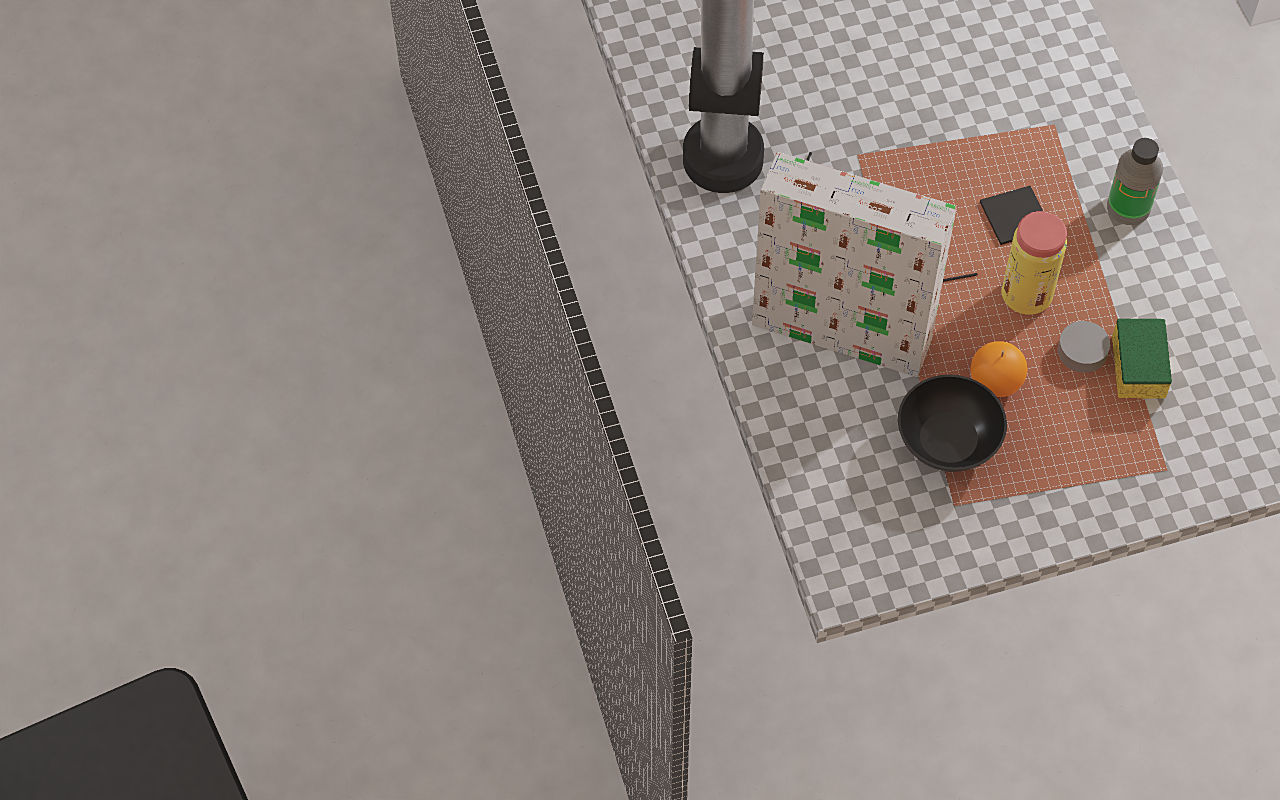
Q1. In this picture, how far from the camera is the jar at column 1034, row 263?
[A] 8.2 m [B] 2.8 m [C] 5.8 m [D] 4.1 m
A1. [B]

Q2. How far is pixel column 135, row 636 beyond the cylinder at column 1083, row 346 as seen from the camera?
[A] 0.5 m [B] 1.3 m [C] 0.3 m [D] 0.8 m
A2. [D]

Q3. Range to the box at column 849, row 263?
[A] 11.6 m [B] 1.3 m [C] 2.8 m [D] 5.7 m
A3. [C]

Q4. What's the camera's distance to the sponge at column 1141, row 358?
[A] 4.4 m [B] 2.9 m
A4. [B]

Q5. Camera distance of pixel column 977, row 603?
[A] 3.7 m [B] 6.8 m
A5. [A]

